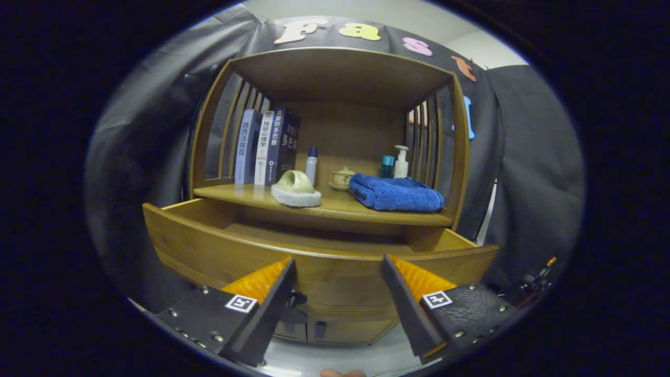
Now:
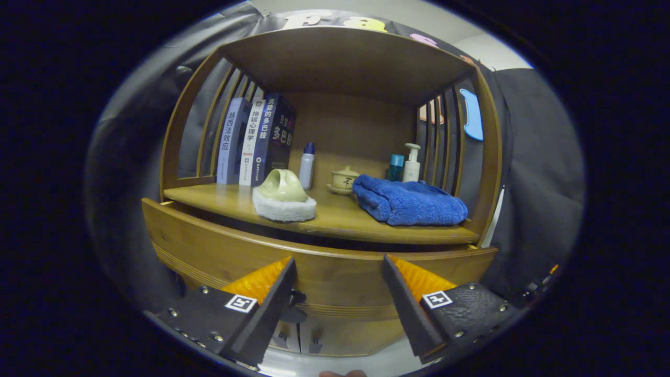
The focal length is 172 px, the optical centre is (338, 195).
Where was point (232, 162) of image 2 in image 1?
[247, 165]
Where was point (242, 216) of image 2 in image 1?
[263, 205]
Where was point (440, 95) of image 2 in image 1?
[425, 101]
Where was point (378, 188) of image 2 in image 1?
[367, 183]
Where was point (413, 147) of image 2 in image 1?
[402, 149]
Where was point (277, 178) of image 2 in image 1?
[290, 177]
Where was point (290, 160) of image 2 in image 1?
[296, 162]
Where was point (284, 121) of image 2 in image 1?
[290, 129]
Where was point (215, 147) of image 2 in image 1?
[232, 153]
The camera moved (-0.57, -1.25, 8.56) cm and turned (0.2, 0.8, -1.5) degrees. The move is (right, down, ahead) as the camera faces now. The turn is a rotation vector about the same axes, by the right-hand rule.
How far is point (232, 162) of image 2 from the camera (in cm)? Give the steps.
Match in image 1: (247, 165)
Lens distortion: too large to triangulate
Depth by eye ≈ 35.9 cm
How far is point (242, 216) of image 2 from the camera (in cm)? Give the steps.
Match in image 1: (263, 205)
Lens distortion: too large to triangulate
Depth by eye ≈ 18.7 cm
